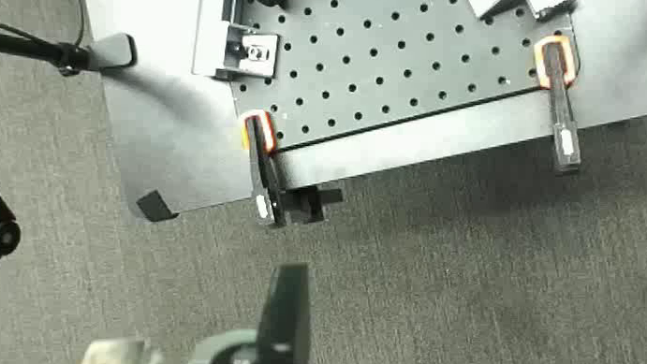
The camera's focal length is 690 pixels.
Prompt: I want to know how far the spot at pixel x=418, y=298 is from the camera.
[1] 0.423 m
[2] 0.773 m
[3] 1.412 m
Response: 3

Prompt: Which is the closer of the two, the spot at pixel x=193, y=32 or the spot at pixel x=625, y=24?
[1] the spot at pixel x=193, y=32
[2] the spot at pixel x=625, y=24
Response: 2

Prompt: Give me the direct distance from the spot at pixel x=129, y=178 to the spot at pixel x=418, y=298.
[1] 0.838 m
[2] 0.229 m
[3] 0.353 m
[4] 0.544 m
Response: 1

Prompt: Depth to the spot at pixel x=94, y=167, please.
[1] 2.453 m
[2] 1.699 m
Response: 2

Prompt: Between the spot at pixel x=213, y=225 and the spot at pixel x=129, y=178, what's closest to the camera?
[1] the spot at pixel x=129, y=178
[2] the spot at pixel x=213, y=225
Response: 1

